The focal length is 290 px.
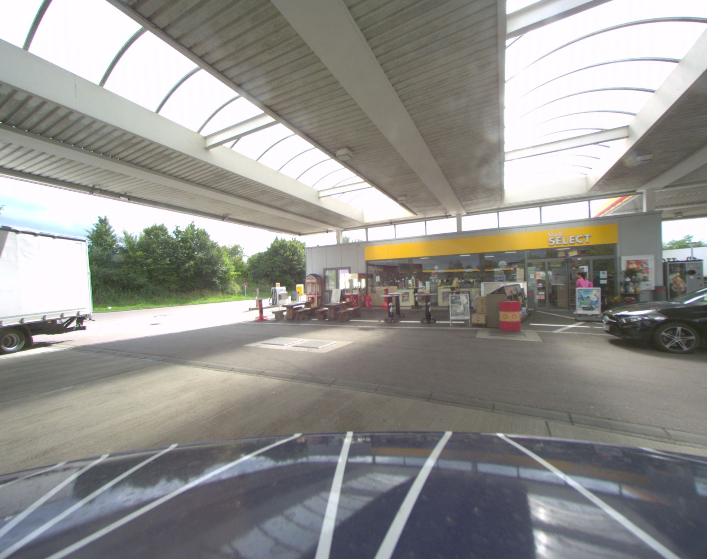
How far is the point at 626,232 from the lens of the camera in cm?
1208

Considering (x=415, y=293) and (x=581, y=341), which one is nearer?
(x=581, y=341)

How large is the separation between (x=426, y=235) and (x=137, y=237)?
29.0 metres

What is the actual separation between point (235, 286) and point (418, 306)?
27.3 metres

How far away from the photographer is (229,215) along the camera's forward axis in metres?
13.6

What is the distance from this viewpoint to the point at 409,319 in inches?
519

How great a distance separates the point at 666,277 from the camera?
38.1 feet

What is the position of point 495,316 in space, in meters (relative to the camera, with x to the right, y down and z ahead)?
(4.55, 1.18, 9.41)

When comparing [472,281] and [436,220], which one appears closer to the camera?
[436,220]

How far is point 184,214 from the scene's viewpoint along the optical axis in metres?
12.8

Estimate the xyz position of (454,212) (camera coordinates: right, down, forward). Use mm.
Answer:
(4786, -3174, 14014)

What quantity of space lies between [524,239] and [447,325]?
6.07 m

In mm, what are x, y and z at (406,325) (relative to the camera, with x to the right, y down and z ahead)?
(2124, 1840, 11729)

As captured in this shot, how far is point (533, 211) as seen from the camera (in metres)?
14.0

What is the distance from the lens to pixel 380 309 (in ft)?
54.7

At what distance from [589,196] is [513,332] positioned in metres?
8.52

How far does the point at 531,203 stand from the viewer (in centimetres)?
1361

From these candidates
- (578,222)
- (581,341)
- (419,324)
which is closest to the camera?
(581,341)

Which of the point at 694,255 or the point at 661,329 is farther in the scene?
the point at 694,255

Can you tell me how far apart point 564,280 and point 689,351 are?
9633 millimetres

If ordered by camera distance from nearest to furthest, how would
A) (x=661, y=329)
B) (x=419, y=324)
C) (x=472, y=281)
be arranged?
(x=661, y=329), (x=419, y=324), (x=472, y=281)

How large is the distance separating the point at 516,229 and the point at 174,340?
15.1 metres

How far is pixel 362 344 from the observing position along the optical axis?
8.52 meters
